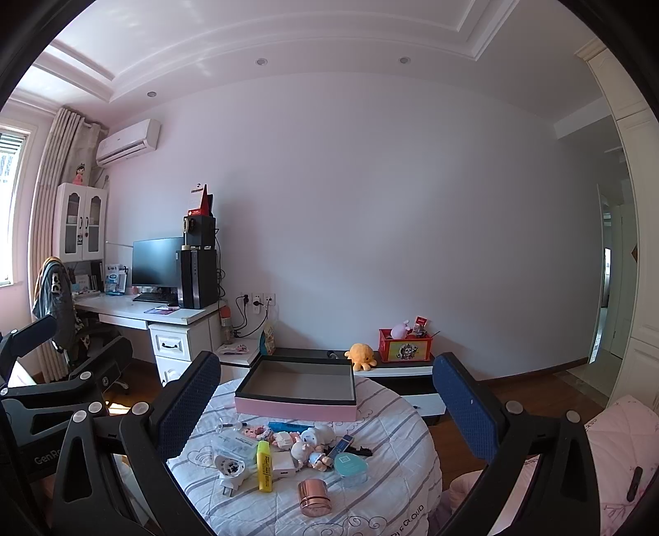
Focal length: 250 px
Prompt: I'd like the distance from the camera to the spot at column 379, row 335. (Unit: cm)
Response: 171.2

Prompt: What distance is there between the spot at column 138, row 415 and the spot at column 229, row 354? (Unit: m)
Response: 1.554

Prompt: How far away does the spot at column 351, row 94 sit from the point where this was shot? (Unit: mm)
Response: 1574

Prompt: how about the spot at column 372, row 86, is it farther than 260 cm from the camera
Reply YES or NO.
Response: NO

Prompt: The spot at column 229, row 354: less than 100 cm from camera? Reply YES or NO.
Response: NO

